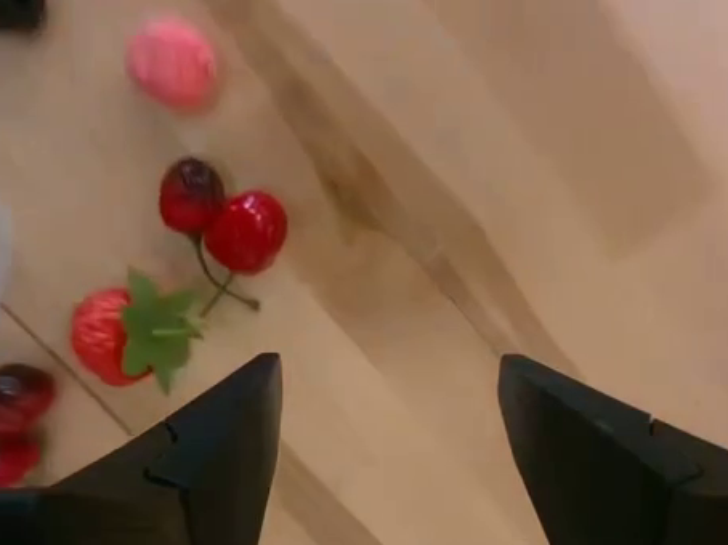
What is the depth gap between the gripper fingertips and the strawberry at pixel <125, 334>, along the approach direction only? 5.6 cm
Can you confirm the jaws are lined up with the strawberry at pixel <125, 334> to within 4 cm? No
